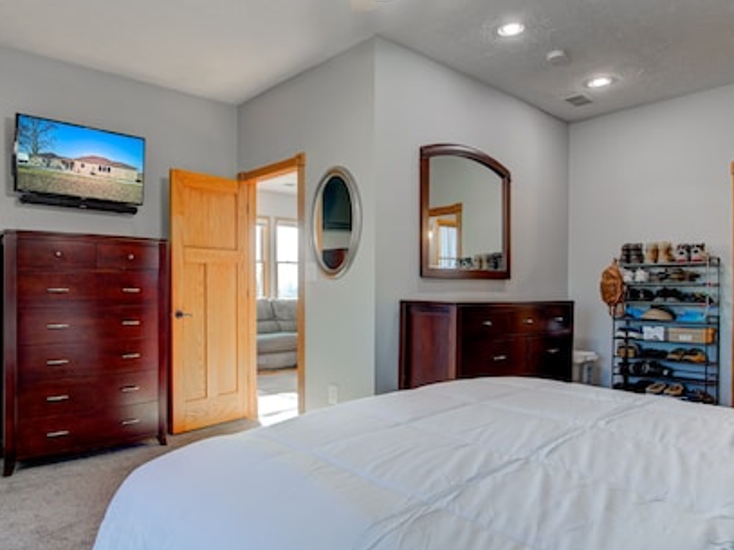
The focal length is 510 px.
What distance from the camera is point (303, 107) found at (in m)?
3.69

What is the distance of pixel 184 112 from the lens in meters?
3.99

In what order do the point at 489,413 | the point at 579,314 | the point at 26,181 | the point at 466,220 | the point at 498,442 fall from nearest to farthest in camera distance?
the point at 498,442 < the point at 489,413 < the point at 26,181 < the point at 466,220 < the point at 579,314

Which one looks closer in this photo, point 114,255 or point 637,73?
point 114,255

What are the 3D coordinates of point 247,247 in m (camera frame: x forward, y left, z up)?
(4.14, 1.01, 0.22)

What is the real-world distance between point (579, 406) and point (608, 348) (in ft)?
11.5

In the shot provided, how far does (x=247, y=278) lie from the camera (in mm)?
4134

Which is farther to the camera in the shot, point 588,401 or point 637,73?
point 637,73

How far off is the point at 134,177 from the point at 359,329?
197 centimetres

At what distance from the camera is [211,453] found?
1080mm

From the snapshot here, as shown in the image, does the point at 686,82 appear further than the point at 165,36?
Yes

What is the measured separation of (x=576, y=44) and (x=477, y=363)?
83.4 inches

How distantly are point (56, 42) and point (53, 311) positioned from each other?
1.73m

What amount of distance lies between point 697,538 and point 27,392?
10.2ft

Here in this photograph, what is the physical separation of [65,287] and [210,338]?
47.7 inches

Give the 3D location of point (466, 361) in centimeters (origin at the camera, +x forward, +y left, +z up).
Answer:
(307, -56, -51)

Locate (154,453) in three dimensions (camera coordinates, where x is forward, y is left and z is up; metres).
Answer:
(3.10, 1.37, -1.15)

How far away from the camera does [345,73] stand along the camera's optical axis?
11.1ft

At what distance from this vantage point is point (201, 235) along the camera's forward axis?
382 centimetres

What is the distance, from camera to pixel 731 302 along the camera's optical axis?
423 centimetres

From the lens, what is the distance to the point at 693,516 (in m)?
0.87

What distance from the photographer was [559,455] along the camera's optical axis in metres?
1.15

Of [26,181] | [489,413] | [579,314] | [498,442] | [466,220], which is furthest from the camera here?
[579,314]
